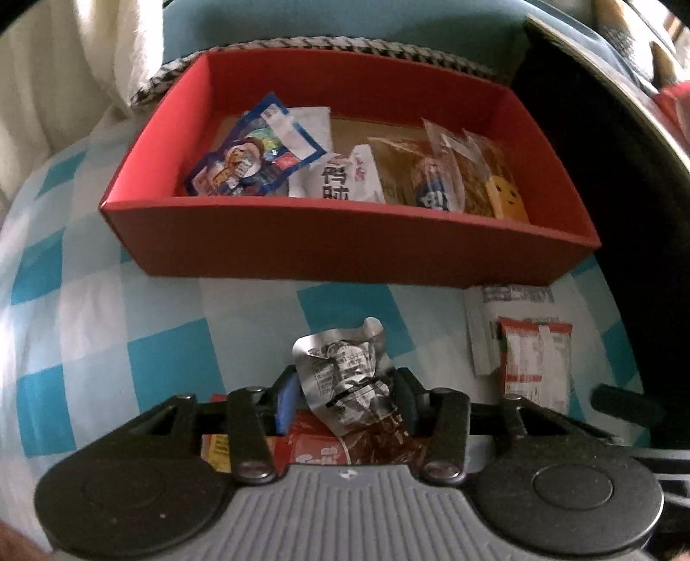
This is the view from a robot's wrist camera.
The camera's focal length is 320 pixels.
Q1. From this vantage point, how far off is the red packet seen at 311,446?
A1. 13.8 centimeters.

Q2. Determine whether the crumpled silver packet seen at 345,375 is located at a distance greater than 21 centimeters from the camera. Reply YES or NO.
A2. NO.

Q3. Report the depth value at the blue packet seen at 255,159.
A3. 18.3 centimeters.

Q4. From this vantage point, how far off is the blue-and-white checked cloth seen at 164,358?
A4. 15.9 centimeters.

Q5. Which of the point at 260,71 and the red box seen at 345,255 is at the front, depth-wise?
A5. The red box seen at 345,255.

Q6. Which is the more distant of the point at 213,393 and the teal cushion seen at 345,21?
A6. The teal cushion seen at 345,21.

